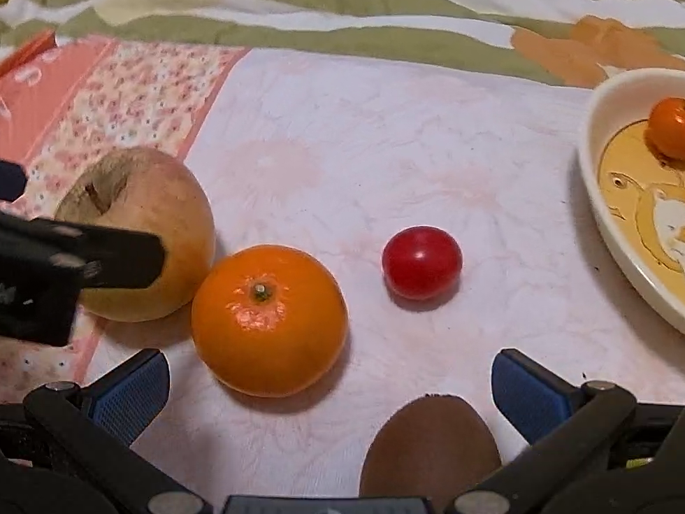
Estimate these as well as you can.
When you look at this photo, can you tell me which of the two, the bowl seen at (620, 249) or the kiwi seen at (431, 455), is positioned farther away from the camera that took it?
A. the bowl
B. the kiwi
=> A
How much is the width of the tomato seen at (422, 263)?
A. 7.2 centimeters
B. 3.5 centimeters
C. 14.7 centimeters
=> B
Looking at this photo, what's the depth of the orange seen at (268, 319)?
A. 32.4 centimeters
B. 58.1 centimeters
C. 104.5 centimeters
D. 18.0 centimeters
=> D
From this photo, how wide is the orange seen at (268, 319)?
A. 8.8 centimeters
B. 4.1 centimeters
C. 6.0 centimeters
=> C
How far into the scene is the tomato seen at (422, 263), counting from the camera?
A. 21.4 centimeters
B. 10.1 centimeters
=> A
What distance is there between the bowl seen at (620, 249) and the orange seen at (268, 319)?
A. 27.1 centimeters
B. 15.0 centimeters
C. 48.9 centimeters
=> B
